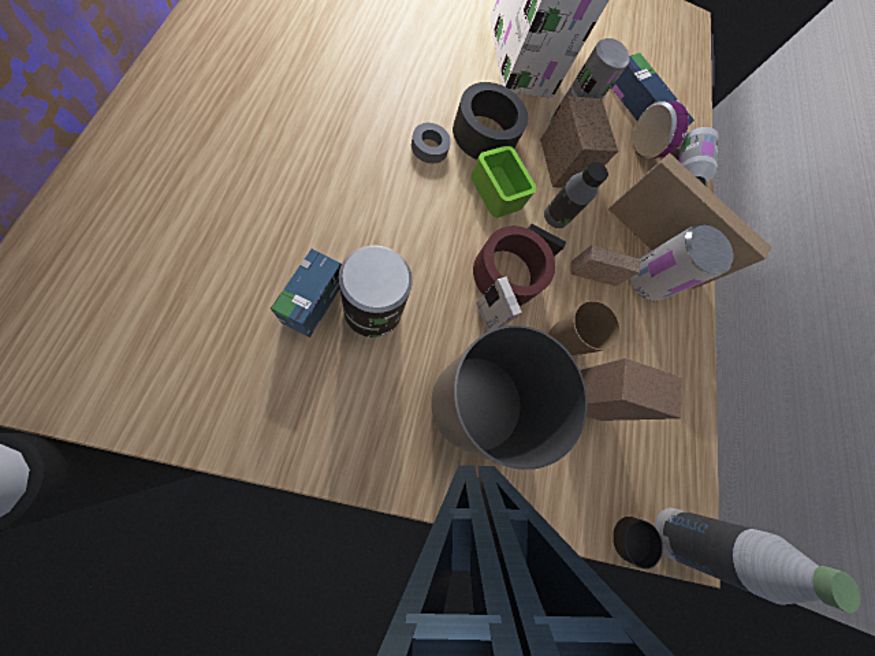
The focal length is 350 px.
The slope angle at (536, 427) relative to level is 87 deg.
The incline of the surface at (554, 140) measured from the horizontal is 90 deg.
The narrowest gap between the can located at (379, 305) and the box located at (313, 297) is 1.4 cm.
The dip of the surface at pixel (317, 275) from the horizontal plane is 0 deg.
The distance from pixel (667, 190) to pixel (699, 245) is 10.1 cm.
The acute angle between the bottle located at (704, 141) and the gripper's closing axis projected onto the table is 73 deg.
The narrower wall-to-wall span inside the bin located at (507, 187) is 4.9 cm.
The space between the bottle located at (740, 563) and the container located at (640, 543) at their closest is 0.8 cm.
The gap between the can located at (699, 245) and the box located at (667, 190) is 1.6 cm.
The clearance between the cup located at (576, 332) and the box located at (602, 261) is 7.6 cm.
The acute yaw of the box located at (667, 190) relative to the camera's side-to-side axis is 44 deg.
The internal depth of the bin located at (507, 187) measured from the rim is 3.6 cm.
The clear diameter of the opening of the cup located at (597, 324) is 6.1 cm.
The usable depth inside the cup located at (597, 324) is 7.5 cm.
